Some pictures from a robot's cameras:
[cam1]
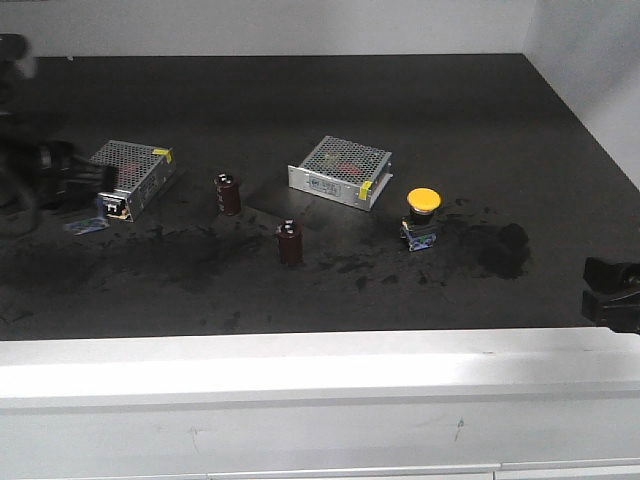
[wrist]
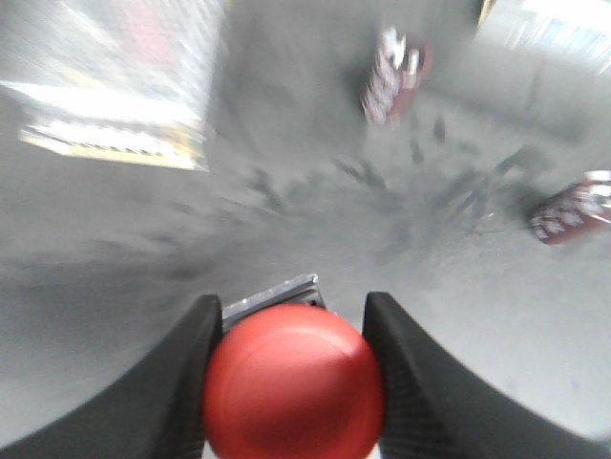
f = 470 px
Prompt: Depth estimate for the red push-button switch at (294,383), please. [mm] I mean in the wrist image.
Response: 91 mm.

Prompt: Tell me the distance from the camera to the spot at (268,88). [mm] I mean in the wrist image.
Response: 357 mm.

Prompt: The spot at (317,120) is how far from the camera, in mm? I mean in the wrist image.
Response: 347 mm.

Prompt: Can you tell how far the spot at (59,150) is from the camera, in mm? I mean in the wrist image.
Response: 327 mm.

